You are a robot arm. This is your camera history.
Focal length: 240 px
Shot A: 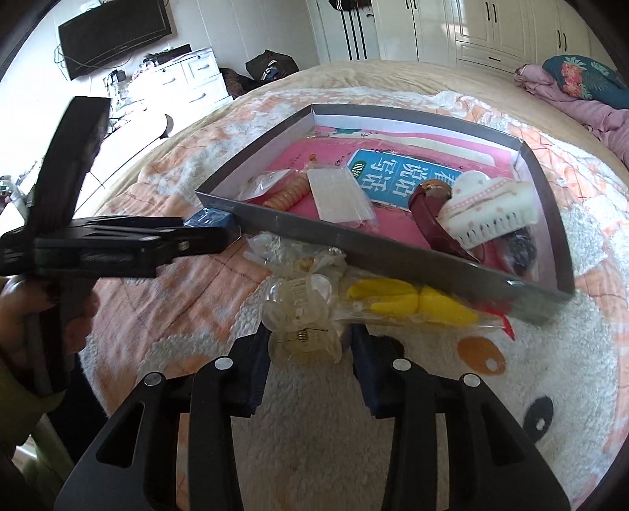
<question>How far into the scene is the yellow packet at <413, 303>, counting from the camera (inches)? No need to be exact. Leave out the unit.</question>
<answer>5</answer>
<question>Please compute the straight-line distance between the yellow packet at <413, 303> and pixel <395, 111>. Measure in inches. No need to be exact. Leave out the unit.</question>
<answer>10</answer>
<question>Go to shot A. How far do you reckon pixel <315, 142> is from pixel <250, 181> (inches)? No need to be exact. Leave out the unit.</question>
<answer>5</answer>
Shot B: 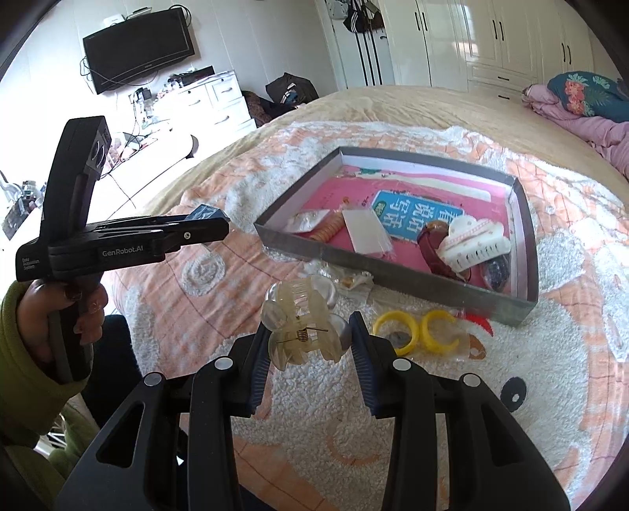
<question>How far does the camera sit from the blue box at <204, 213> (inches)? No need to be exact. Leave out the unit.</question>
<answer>7</answer>
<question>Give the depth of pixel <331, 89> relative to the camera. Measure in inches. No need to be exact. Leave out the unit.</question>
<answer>108</answer>
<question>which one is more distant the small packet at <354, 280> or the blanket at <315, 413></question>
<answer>small packet</answer>
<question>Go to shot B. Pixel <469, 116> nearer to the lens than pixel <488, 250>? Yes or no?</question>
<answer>no</answer>
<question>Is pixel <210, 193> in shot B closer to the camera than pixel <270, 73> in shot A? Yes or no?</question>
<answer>yes</answer>
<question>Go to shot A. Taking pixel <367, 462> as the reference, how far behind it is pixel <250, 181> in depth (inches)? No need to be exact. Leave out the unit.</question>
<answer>6</answer>
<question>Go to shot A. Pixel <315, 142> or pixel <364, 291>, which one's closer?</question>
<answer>pixel <364, 291></answer>
